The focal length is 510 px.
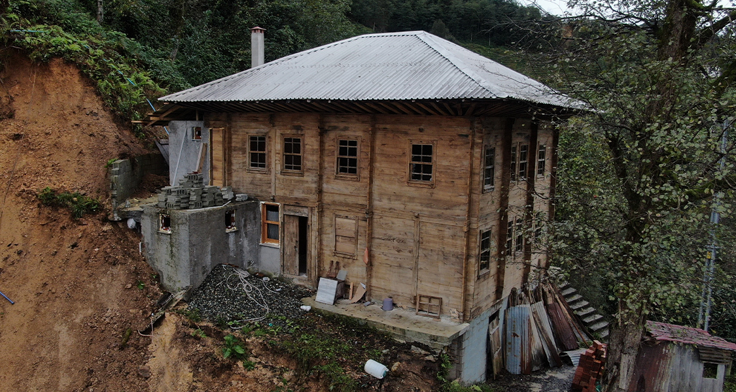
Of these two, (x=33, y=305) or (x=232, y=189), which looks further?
(x=232, y=189)

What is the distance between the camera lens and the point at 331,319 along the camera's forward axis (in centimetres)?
1436

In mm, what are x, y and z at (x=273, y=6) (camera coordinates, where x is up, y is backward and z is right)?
(11168, -30101, -5618)

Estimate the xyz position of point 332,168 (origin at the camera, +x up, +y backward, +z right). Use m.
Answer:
(0.82, -15.50, -1.11)

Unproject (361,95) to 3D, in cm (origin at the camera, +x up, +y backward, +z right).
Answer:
(266, -1360, -18)

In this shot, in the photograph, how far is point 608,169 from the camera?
39.6 feet

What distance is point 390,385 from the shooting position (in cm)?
1209

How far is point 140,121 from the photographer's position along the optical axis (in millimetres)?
18305

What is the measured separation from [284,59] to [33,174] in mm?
9377

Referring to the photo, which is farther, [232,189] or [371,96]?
[232,189]

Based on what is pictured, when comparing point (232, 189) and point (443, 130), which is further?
point (232, 189)

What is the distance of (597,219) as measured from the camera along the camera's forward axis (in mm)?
11448

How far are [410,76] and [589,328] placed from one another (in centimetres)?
1193

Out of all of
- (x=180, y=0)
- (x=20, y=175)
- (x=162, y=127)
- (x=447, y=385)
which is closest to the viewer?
(x=447, y=385)

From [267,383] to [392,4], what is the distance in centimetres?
5291

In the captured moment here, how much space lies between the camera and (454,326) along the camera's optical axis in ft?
44.5

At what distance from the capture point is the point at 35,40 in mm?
18093

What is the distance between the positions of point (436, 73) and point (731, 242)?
7.64m

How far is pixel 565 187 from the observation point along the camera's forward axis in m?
12.1

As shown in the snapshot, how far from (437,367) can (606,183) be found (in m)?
5.97

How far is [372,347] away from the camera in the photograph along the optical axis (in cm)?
1310

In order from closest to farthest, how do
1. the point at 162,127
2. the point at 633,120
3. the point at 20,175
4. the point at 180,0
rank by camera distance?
the point at 633,120
the point at 20,175
the point at 162,127
the point at 180,0

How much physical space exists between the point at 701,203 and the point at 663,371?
472cm
